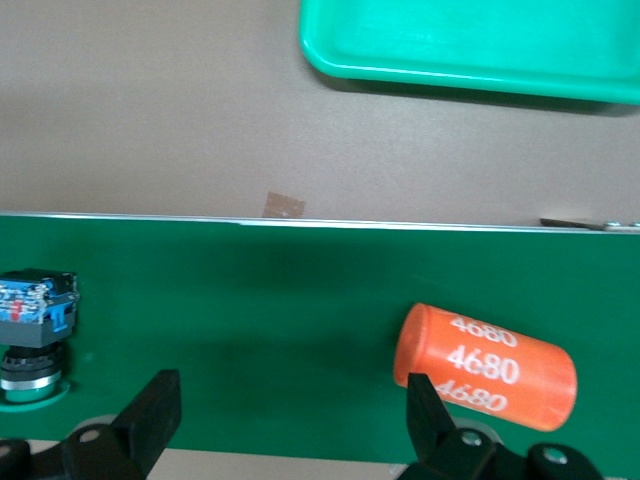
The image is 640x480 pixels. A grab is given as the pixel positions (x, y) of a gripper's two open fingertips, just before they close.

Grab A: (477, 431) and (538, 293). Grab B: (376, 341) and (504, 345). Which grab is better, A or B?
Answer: A

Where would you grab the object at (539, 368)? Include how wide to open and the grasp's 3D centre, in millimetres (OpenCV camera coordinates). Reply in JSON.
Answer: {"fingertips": [[435, 418], [505, 282]], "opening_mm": 88, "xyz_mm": [82, 62, 216]}

